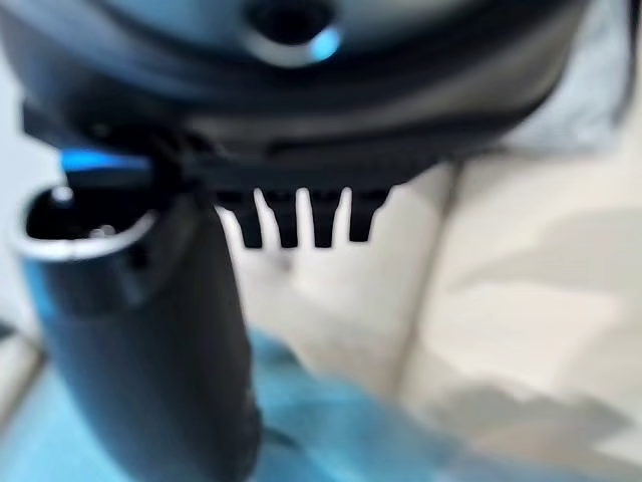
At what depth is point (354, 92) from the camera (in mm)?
48

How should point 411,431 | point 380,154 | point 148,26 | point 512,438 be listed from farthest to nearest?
1. point 512,438
2. point 411,431
3. point 380,154
4. point 148,26

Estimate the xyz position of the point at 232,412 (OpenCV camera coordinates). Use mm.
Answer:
(-22, 41, 77)

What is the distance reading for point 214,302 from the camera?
0.07 meters

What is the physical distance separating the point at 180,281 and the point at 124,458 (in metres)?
0.06

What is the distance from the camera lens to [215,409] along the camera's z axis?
0.237 feet

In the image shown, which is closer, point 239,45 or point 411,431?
point 239,45

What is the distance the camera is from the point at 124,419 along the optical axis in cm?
6.6

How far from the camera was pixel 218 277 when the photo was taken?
0.07 meters

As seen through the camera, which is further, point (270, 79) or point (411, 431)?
point (411, 431)

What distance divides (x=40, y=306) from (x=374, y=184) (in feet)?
0.24

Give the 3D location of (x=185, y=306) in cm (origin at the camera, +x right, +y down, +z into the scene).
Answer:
(-2.7, 1.1, 6.0)

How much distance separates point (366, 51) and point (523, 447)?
0.23 meters

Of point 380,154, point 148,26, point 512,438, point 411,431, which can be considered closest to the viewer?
point 148,26

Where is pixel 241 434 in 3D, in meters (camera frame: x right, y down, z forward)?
(-0.022, 0.050, 0.082)

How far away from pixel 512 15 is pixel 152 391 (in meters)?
0.09

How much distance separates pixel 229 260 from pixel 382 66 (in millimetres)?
53

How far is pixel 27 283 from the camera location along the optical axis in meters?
0.05

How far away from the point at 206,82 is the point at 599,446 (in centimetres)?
23.4

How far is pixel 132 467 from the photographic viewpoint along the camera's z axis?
0.257 ft

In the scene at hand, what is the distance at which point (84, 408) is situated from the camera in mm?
69

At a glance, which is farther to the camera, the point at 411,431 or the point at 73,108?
the point at 411,431

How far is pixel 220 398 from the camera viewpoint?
72mm
